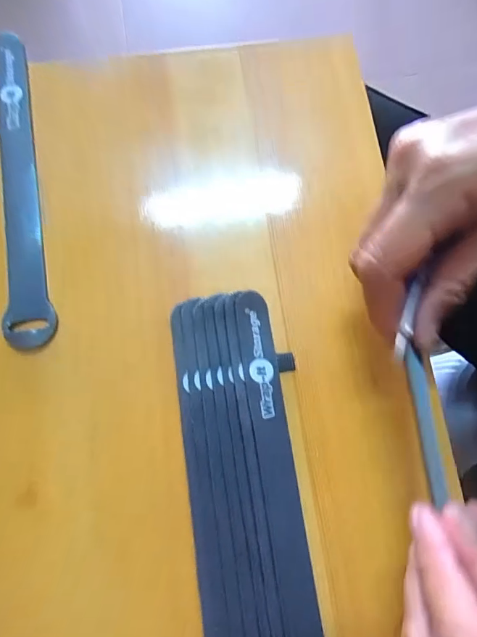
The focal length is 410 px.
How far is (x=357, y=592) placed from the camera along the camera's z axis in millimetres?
179

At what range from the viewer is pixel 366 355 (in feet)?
0.700

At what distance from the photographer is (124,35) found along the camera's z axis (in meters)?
1.475

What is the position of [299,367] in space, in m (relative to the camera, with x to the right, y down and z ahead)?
(0.033, 0.028, 0.212)

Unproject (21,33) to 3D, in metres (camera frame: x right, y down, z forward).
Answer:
(-0.667, -0.868, 1.414)

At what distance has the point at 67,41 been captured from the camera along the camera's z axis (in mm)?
1467

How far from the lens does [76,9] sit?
137.5 cm

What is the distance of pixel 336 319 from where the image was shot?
21.9cm

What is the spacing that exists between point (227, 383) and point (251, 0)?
1322 millimetres

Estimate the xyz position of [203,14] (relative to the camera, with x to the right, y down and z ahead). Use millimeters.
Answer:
(-97, -889, 1328)

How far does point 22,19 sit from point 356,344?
64.59 inches

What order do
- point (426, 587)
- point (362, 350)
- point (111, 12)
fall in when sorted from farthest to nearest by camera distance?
point (111, 12) → point (362, 350) → point (426, 587)

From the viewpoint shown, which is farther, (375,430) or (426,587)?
(375,430)

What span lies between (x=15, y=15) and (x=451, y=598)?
174.4cm

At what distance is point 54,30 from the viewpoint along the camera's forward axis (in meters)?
1.429

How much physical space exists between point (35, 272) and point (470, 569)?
0.245m

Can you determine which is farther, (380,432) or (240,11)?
(240,11)

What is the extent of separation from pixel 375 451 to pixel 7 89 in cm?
29.9

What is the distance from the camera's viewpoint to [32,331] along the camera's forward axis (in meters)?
0.222

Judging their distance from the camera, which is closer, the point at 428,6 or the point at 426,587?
the point at 426,587

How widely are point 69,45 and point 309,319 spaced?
1.649 metres

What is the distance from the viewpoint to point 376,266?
165 mm

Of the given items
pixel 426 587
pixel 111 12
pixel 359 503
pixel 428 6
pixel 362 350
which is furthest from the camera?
pixel 111 12
